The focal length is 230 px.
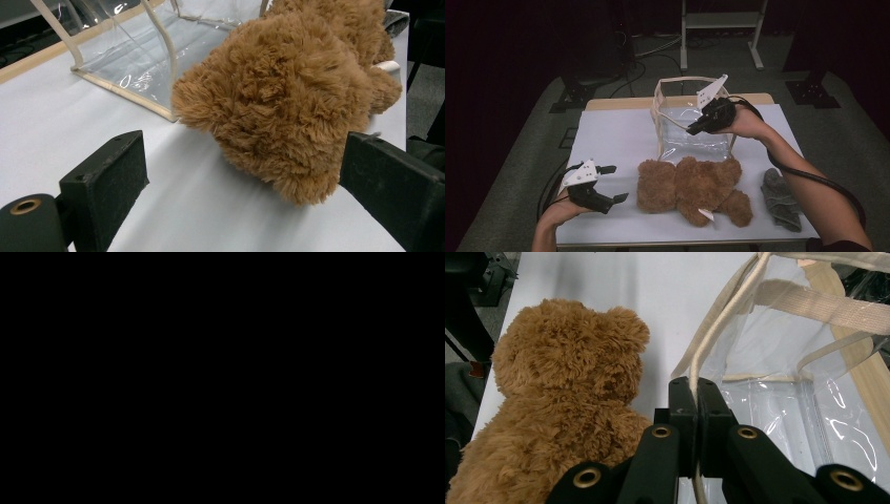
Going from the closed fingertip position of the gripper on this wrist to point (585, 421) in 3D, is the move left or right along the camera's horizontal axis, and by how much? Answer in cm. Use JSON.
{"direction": "left", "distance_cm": 6.8}

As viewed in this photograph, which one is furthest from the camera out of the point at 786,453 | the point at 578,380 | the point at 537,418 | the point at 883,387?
the point at 883,387

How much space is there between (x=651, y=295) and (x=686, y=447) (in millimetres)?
336

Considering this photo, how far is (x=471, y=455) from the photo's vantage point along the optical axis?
14.8 centimetres

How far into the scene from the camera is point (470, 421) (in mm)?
355

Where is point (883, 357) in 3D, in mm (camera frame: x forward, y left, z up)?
(363, -345, 33)

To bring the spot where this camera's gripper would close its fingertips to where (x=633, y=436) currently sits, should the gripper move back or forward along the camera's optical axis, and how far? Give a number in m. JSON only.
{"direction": "forward", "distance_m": 0.073}

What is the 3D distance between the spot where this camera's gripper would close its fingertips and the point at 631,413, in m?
0.097

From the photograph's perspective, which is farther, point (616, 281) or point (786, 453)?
point (616, 281)

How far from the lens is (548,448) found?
143 mm

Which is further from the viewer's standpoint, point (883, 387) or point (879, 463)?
point (883, 387)

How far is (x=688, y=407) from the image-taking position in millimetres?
80

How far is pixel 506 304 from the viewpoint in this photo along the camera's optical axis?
1165 mm

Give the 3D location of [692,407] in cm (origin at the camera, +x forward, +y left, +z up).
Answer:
(8.1, -0.9, -1.0)

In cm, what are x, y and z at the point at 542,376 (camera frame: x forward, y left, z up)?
(17.2, 9.5, 0.1)

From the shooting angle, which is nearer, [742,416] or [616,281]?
[742,416]

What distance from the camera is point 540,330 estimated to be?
17.6cm

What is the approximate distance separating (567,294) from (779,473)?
0.390 meters

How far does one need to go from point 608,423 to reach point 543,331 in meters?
0.087

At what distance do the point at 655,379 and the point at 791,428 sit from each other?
0.613 feet

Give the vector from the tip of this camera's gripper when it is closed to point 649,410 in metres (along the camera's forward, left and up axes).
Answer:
(0.178, 0.032, -0.034)

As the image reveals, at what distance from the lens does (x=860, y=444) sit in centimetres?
29.0

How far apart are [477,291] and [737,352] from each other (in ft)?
4.717

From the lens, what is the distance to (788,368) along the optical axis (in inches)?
13.02

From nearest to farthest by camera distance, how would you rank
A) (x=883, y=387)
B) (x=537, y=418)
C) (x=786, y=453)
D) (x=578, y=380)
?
1. (x=537, y=418)
2. (x=578, y=380)
3. (x=786, y=453)
4. (x=883, y=387)

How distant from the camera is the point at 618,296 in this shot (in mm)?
367

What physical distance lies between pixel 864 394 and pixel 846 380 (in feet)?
0.093
